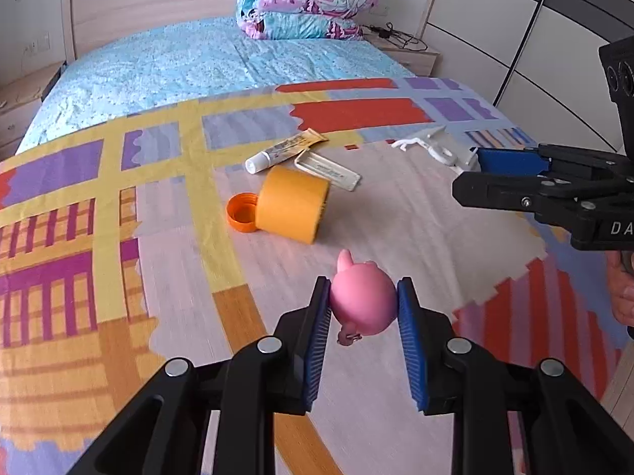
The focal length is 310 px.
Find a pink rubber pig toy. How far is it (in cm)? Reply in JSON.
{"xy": [362, 298], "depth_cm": 10.6}
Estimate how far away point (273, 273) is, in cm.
19.9
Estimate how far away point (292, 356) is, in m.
0.077
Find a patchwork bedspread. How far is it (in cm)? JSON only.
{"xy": [103, 247], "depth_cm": 16.6}
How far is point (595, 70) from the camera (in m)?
1.165
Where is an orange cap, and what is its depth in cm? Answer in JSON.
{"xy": [242, 212], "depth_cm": 22.0}
